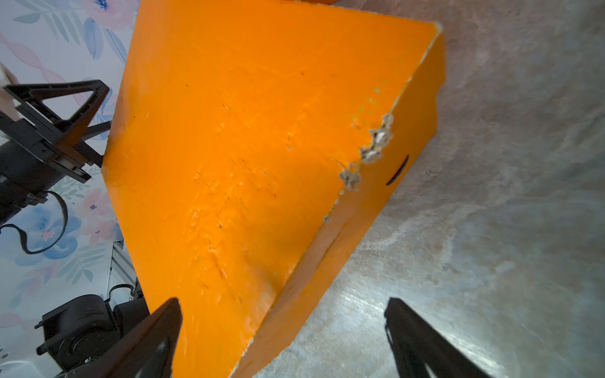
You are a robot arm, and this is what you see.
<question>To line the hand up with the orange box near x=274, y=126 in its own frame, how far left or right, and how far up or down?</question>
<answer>0.9 centimetres left, 6.5 centimetres up</answer>
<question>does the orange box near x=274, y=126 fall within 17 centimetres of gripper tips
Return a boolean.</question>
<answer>True</answer>
